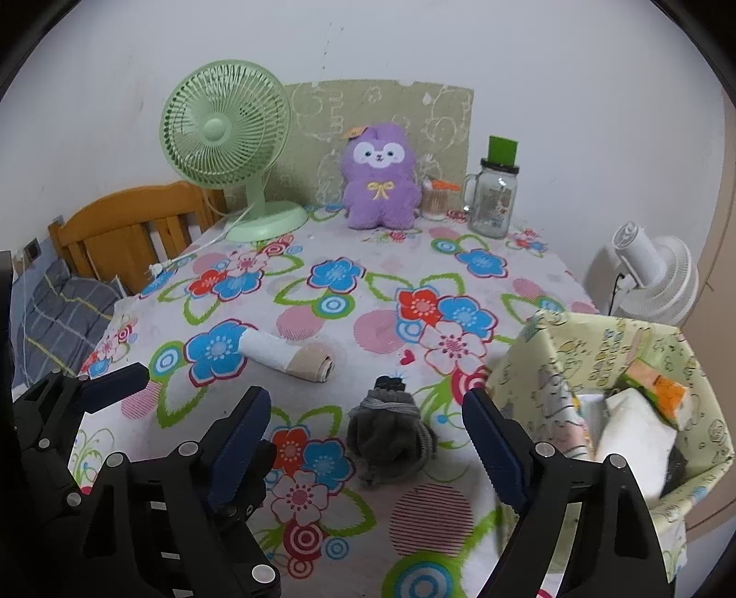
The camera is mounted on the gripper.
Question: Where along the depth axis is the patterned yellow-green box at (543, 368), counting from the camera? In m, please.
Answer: 0.135 m

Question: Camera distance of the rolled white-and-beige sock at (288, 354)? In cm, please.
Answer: 24.8 cm

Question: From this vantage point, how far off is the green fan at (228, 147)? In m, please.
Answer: 0.322 m

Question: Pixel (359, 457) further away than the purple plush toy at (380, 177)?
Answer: No

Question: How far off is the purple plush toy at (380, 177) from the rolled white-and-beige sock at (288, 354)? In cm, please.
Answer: 34.5 cm

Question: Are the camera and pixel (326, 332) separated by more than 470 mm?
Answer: No

